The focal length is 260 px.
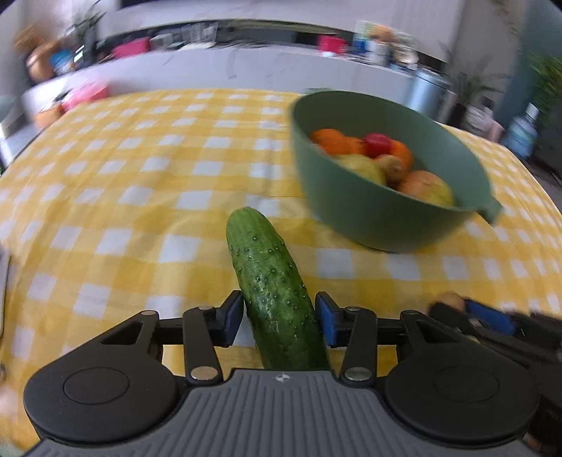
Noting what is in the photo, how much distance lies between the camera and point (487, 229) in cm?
25.5

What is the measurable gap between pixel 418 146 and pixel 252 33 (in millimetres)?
1722

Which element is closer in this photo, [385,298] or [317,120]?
[385,298]

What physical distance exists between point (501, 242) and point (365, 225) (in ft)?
0.75

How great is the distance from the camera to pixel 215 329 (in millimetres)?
96

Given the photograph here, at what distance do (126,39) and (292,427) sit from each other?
221.4 cm

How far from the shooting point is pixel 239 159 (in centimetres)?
28.2

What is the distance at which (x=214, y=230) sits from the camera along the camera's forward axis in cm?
21.0

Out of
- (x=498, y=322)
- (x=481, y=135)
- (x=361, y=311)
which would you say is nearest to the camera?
(x=361, y=311)

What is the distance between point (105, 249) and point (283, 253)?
15.4 cm

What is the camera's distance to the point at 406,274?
0.658 ft

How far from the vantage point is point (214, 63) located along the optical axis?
50.86 inches

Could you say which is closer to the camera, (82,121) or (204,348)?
(204,348)

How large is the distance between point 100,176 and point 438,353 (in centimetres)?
33.1

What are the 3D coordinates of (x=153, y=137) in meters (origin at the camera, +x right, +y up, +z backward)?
(-0.172, 0.130, -0.304)

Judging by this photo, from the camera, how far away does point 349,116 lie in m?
0.27

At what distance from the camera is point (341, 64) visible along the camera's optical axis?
131.6 centimetres

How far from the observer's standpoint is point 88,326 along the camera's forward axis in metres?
0.14

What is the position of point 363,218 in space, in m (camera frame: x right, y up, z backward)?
(0.055, 0.011, -0.172)

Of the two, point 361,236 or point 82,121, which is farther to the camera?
point 82,121

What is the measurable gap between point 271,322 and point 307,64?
5.296 feet

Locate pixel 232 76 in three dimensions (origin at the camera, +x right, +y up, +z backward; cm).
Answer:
(-30.2, 96.2, -136.6)

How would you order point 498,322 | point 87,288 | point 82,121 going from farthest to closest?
point 82,121, point 87,288, point 498,322
